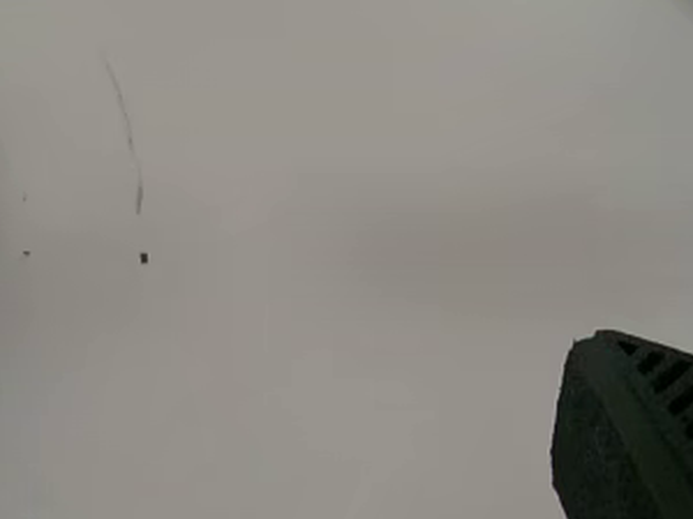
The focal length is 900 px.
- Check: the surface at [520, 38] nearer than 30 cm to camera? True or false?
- false
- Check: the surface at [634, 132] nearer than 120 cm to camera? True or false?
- true
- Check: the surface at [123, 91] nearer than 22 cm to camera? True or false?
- false
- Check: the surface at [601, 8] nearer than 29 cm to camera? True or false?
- false
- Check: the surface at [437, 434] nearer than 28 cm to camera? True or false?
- false
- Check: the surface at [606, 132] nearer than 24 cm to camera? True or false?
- false
